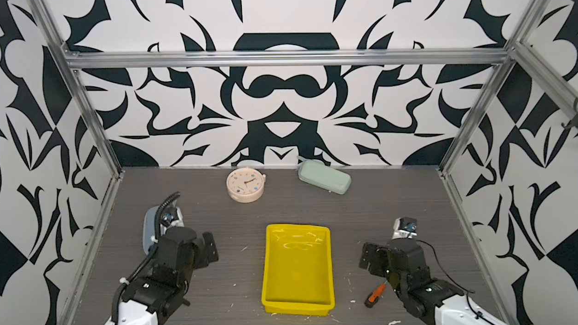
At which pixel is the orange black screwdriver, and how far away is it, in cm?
(369, 302), 90.0 cm
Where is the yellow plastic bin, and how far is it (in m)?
(298, 279), 0.974 m
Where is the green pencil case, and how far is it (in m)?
(336, 180), 1.167 m
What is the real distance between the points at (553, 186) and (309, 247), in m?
0.61
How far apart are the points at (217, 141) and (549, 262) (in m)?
0.98
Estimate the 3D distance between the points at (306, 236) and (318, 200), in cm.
17.8
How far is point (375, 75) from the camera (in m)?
1.02
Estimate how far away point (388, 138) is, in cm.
119.3
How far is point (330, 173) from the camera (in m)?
1.21
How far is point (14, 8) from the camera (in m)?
0.80
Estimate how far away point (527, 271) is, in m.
0.90
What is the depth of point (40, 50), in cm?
89.2
